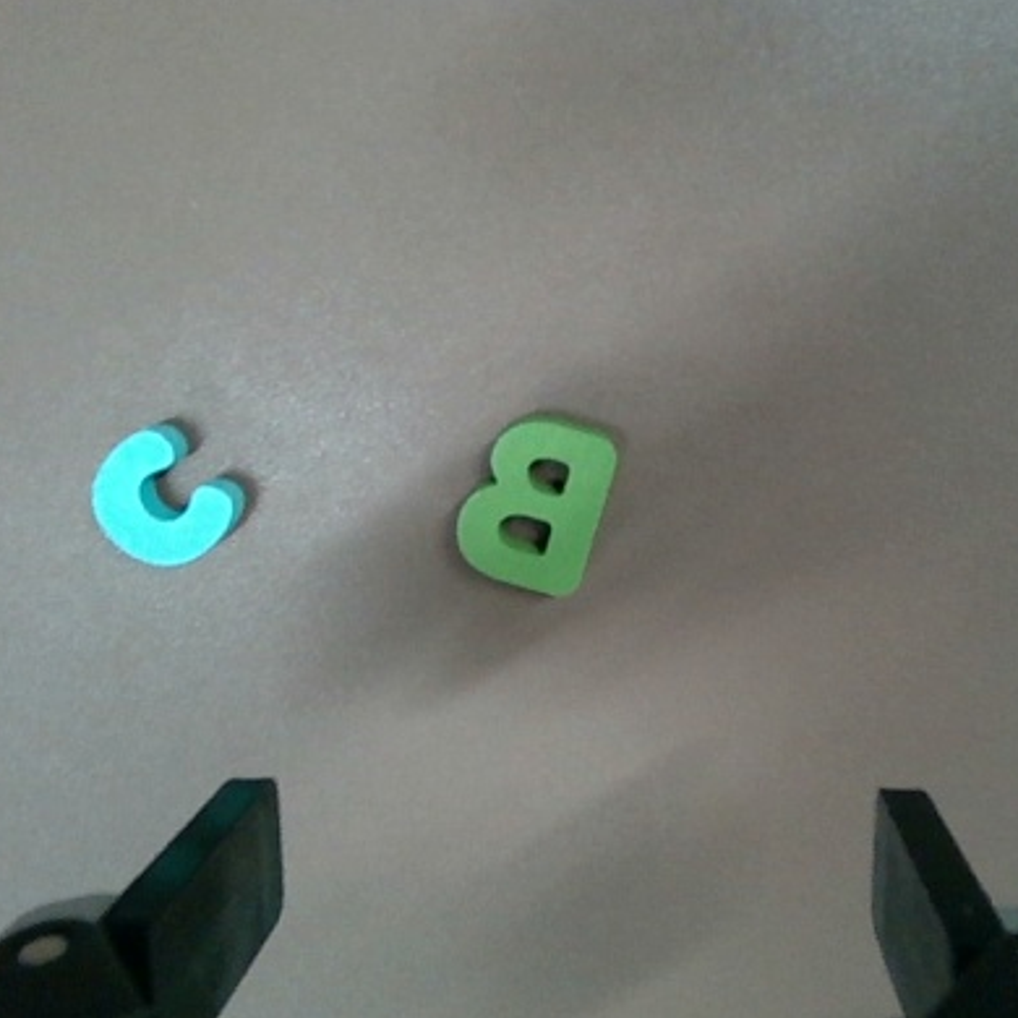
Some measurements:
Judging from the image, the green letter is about 1.3 in long.
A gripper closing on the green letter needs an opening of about 0.9 in.
